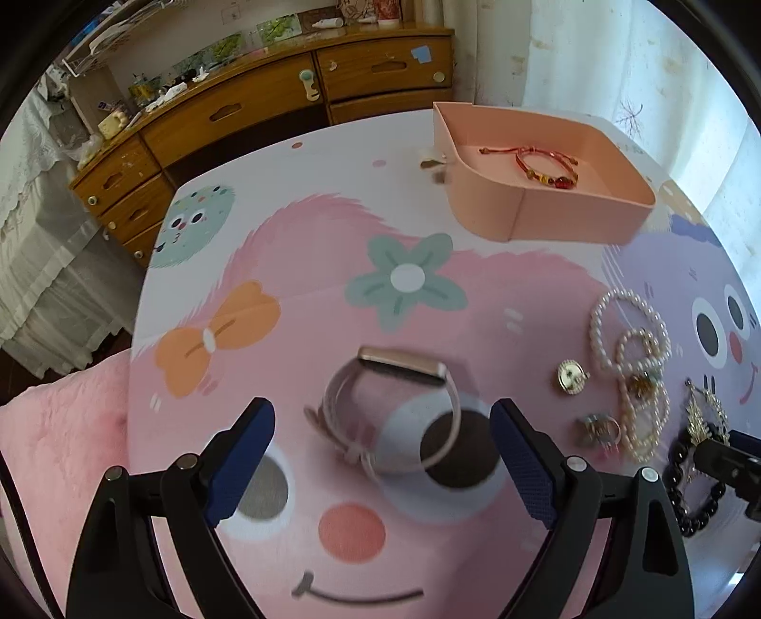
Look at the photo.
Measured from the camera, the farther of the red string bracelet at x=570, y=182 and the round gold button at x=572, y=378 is the red string bracelet.
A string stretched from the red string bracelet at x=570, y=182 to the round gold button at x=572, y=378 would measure 176 millimetres.
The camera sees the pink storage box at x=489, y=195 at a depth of 154 millimetres.
